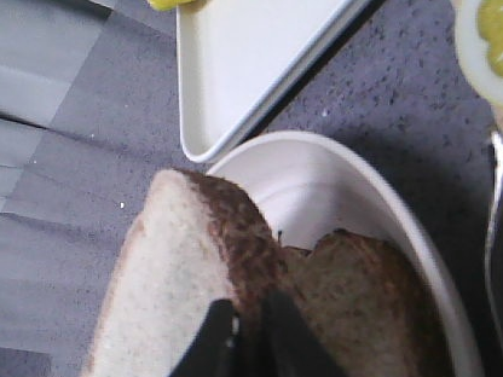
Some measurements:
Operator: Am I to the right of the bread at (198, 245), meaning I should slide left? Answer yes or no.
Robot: yes
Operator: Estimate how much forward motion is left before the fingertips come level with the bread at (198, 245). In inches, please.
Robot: roughly 1.4 in
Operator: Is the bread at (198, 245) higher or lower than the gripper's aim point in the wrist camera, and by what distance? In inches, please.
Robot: up: 0.1 in
